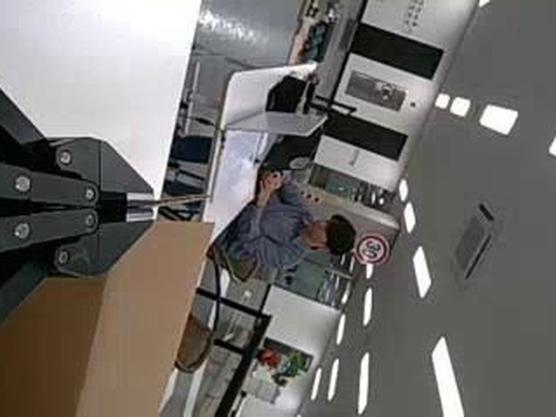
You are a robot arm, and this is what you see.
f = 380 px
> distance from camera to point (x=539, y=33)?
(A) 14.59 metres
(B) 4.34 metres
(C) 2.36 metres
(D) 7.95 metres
(B)
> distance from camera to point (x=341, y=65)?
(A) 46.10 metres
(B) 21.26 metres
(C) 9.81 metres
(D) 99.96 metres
(C)
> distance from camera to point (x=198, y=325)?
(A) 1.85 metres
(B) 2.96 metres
(A)
